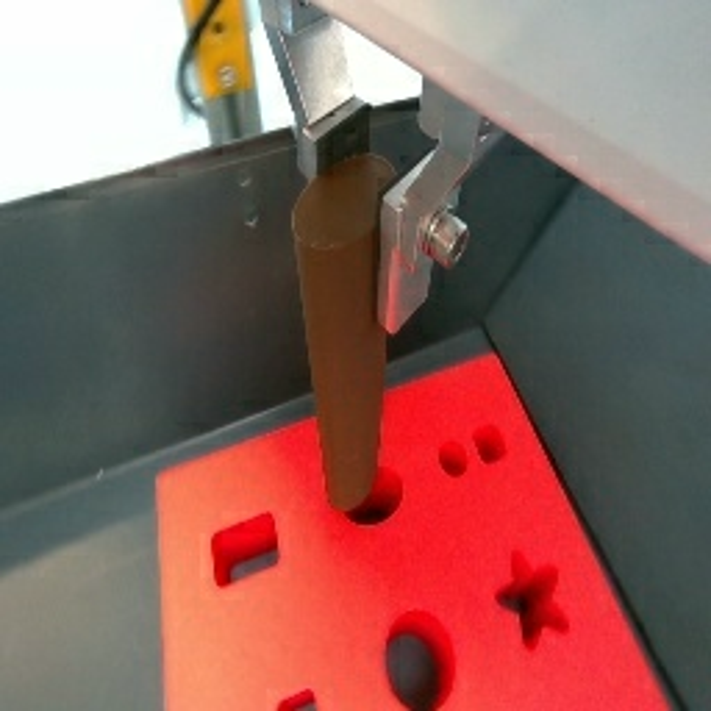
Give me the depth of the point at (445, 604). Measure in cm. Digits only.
22.7
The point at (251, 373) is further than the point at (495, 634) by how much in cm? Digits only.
9.6
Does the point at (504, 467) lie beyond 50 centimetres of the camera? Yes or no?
No.
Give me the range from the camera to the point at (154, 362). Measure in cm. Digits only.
28.6
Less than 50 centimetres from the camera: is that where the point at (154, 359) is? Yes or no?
Yes.
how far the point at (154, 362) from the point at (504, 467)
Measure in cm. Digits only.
22.9
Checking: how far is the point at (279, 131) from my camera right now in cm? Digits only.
25.6
